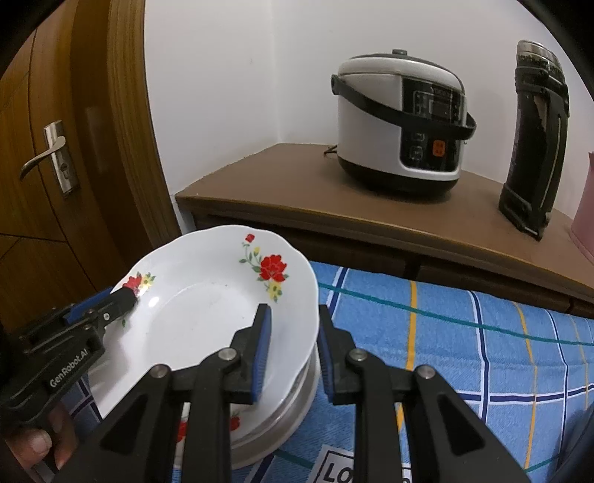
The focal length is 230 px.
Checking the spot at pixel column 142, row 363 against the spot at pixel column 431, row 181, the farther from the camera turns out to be the spot at pixel column 431, row 181.
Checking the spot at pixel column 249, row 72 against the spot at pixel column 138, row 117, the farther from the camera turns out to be the spot at pixel column 249, row 72.
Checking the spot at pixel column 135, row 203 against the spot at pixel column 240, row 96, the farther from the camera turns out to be the spot at pixel column 240, row 96.
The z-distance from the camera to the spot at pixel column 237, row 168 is 16.8 inches.
